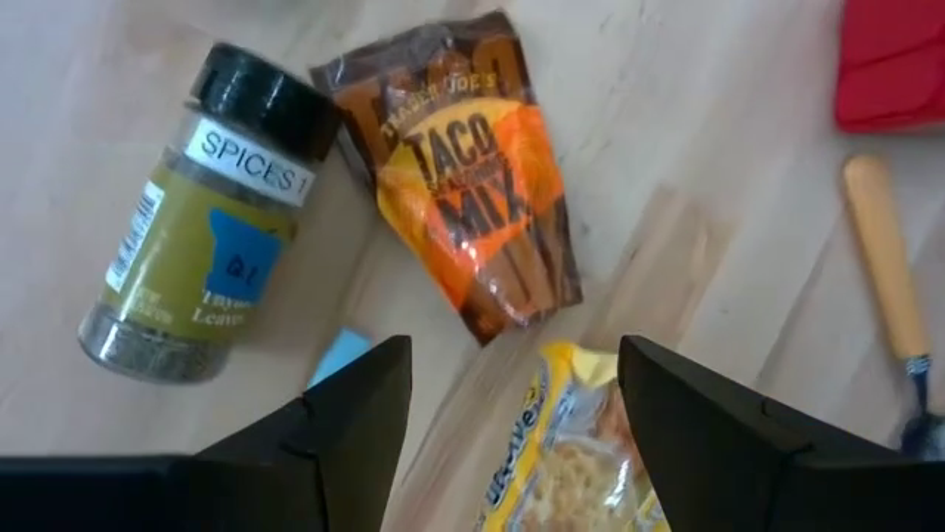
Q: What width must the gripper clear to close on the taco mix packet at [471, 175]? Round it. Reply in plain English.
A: The physical width of the taco mix packet at [471, 175] comes out to 3 in.
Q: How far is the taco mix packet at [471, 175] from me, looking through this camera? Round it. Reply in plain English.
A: The picture puts the taco mix packet at [471, 175] at a depth of 7 in.
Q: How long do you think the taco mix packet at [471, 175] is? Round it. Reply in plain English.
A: Measured end to end, the taco mix packet at [471, 175] is approximately 5 in.
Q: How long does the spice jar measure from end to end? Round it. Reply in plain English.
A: The actual length of the spice jar is close to 4 in.
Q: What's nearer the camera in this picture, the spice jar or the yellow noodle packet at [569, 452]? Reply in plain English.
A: Between the spice jar and the yellow noodle packet at [569, 452], the one that comes first in depth is the spice jar.
